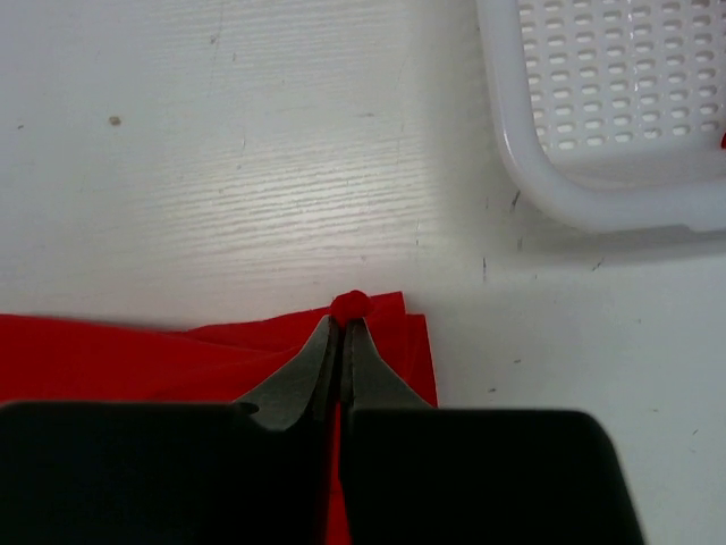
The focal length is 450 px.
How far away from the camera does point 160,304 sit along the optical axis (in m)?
0.256

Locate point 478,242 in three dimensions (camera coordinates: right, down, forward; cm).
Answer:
(6.5, -2.1, 25.2)

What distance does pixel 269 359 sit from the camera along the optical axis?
244 mm

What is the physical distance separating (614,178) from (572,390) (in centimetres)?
12.2

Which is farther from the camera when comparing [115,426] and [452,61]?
[452,61]

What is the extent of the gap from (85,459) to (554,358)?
0.260 m

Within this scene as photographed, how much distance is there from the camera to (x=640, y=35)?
242mm

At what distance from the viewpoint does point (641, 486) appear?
257mm

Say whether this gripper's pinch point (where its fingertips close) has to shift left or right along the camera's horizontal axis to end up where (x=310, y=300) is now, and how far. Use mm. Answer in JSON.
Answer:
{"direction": "left", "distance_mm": 24}

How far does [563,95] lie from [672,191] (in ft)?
0.398

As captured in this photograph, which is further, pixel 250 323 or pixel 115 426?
pixel 250 323

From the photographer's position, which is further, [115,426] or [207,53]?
[207,53]

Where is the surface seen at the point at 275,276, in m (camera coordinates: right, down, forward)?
(-0.050, -0.002, 0.254)

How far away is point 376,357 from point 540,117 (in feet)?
0.664

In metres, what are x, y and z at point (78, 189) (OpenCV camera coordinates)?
(-0.164, -0.052, 0.254)

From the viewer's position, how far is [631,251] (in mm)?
251

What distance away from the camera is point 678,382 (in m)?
0.254

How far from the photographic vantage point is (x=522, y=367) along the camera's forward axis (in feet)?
0.836

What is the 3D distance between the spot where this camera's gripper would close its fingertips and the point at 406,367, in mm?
99

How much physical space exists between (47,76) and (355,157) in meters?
0.183

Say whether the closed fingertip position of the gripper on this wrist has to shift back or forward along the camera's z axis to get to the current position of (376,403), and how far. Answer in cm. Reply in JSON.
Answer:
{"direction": "back", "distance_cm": 7.1}

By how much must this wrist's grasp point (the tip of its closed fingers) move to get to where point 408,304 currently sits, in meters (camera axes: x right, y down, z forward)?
(0.032, -0.002, 0.105)

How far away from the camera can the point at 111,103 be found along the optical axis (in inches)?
9.91

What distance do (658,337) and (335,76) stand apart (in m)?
0.237

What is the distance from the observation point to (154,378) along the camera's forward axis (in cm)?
24.8
